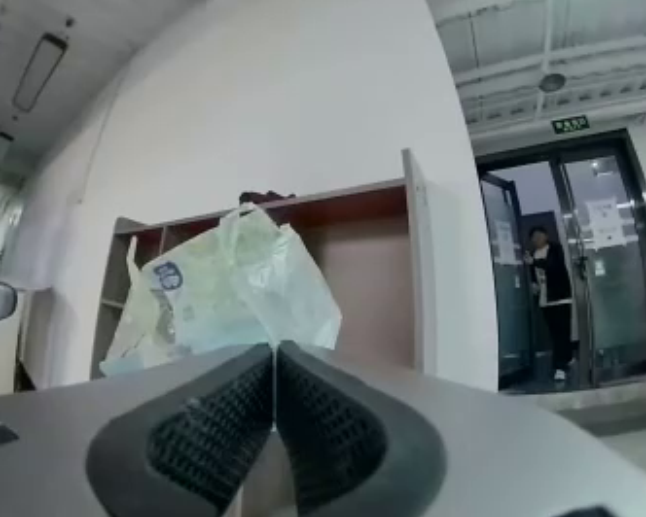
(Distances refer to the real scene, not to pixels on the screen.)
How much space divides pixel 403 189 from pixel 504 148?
133.24 inches

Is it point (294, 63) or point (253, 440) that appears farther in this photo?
point (294, 63)

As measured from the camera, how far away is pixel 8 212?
8.935 ft

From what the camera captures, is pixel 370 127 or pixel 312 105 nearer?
pixel 370 127

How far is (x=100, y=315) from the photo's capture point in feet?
2.554

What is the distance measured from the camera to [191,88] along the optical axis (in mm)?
1043

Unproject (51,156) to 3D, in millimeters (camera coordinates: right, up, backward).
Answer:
(-3068, 1037, -2353)

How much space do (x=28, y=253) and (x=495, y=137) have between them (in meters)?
4.810

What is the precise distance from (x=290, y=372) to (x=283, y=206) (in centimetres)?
42.5

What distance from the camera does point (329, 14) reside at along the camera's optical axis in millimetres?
740

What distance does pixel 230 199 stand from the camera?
0.770m

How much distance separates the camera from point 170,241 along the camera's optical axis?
670 millimetres

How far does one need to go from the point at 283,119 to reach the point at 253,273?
734 millimetres

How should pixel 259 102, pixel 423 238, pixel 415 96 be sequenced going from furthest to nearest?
pixel 259 102
pixel 415 96
pixel 423 238

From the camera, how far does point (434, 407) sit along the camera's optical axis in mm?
76

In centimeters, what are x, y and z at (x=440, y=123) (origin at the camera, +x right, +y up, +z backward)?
(24.1, 25.7, -53.4)

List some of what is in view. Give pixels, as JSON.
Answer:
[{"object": "pack", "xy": [220, 292]}]

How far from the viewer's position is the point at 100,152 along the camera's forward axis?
1459mm
